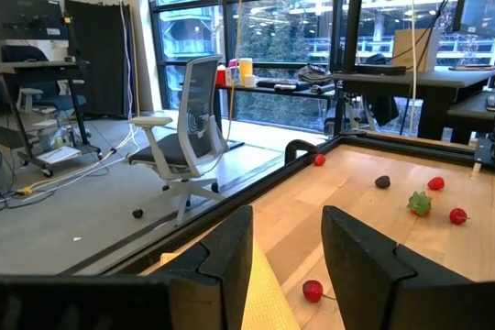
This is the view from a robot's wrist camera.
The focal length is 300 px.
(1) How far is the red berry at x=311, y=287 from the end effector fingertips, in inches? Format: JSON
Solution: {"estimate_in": 9.3}
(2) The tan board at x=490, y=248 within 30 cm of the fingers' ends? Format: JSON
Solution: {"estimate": false}
